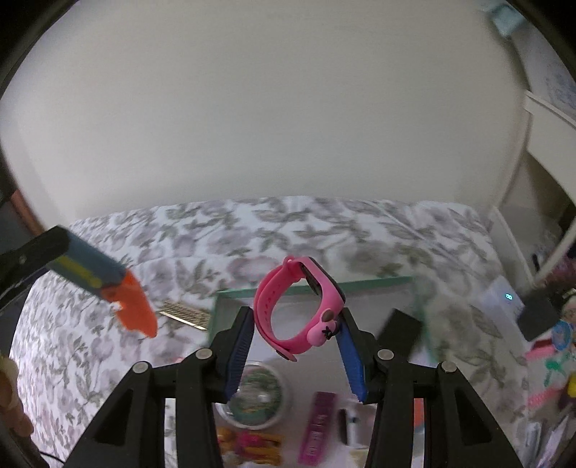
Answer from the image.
The real-world distance between the round tin at (x=259, y=392) and the point at (x=321, y=289) is approximately 5.0 inches.
Measured from the camera, the point at (x=321, y=289) is 4.5 inches away.
Between the comb at (x=185, y=313) and the point at (x=367, y=176), the one more in the foreground is the comb at (x=185, y=313).
The magenta packet at (x=318, y=424) has a depth from the camera of 6.2 inches.
The distance from the camera to the floral bedspread at (x=324, y=223) is 13.3 inches.
A straight line from the pink watch at (x=268, y=298) to the magenta packet at (x=318, y=424) would be 5.4 inches long.
The Euclidean distance from the comb at (x=185, y=313) to the floral bedspread at (x=324, y=223) measures 9.4 inches.
Comparing the pink watch at (x=268, y=298) with the point at (x=394, y=323), the nearer to the camera is the pink watch at (x=268, y=298).
